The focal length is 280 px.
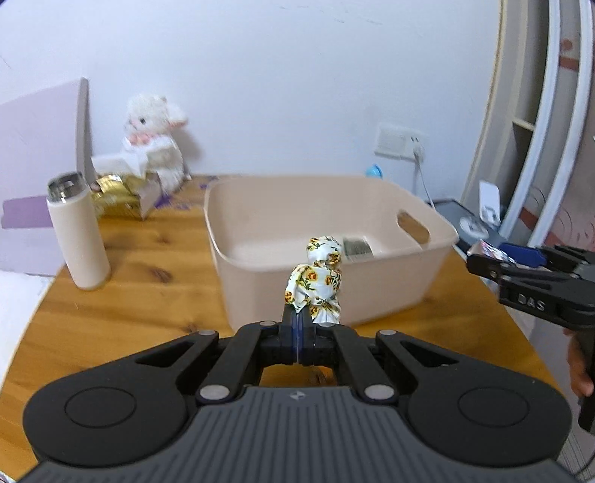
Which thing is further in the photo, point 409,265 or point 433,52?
point 433,52

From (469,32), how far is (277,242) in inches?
32.68

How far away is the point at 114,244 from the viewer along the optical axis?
1.309ft

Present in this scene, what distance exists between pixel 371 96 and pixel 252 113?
304mm

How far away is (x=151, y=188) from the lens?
0.493m

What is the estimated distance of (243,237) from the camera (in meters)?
0.416

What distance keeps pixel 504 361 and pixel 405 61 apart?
70.9 centimetres

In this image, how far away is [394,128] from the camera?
0.691 m

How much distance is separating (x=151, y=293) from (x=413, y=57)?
31.08 inches

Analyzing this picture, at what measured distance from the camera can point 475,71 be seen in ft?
1.998

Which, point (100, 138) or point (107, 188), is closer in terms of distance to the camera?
point (107, 188)

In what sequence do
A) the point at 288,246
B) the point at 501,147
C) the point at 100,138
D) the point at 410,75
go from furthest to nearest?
the point at 501,147
the point at 410,75
the point at 100,138
the point at 288,246

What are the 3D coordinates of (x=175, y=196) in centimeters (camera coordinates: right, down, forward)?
(-26.7, -10.0, 56.6)

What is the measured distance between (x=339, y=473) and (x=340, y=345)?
0.168 ft

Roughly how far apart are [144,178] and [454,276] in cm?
60.0

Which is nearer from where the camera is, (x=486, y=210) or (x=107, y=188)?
(x=107, y=188)

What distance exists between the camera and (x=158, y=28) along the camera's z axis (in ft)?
1.472

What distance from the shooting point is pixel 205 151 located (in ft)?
2.133

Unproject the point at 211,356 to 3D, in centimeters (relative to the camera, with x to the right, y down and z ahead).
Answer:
(-2.8, 3.8, 8.5)

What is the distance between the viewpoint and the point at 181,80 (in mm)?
538

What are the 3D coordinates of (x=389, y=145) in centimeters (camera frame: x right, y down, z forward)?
(25.6, -26.6, 71.7)

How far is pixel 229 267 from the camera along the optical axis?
0.221m

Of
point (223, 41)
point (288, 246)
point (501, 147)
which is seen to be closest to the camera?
point (288, 246)
